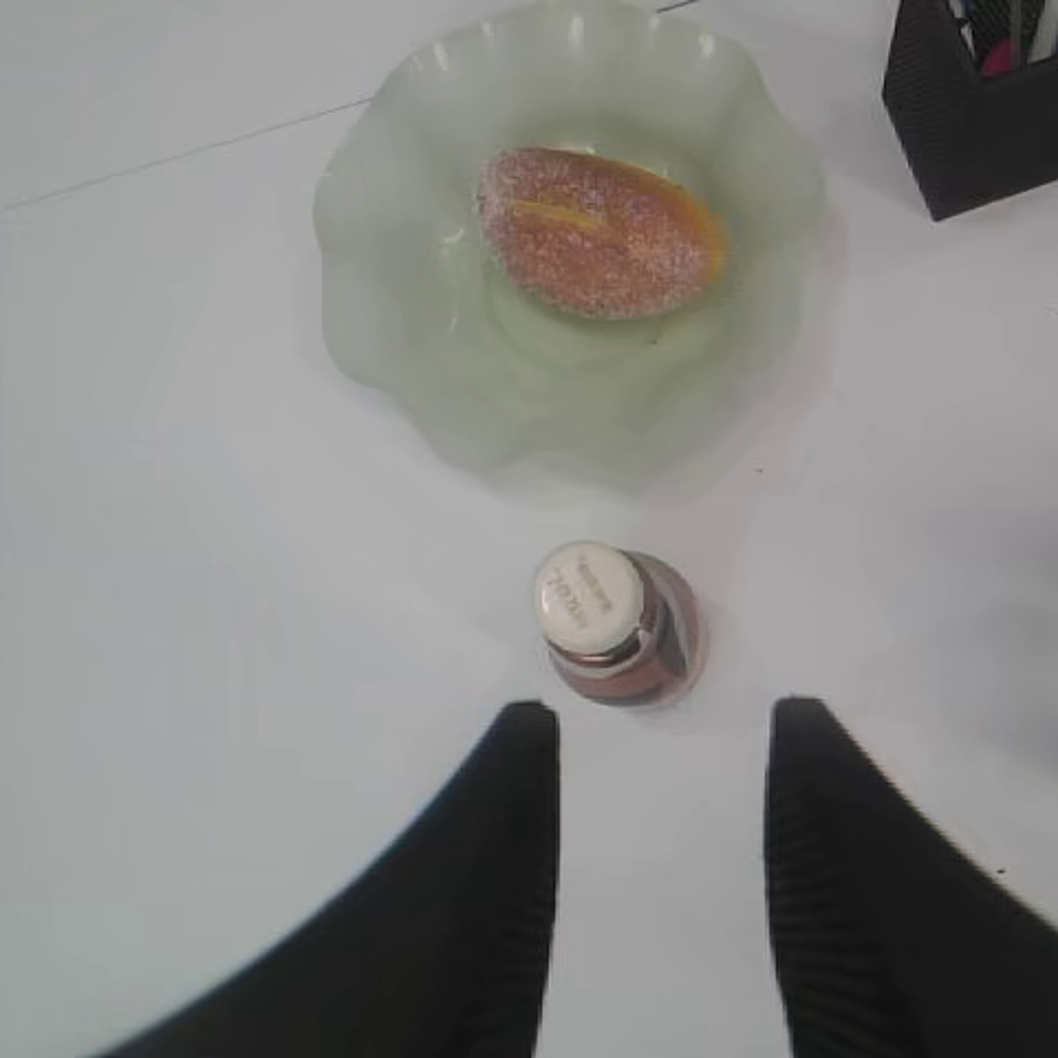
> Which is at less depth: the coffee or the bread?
the coffee
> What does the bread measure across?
66 millimetres
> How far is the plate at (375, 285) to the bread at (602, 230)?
107 millimetres
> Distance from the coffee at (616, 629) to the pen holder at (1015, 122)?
270 millimetres
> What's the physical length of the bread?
107 millimetres
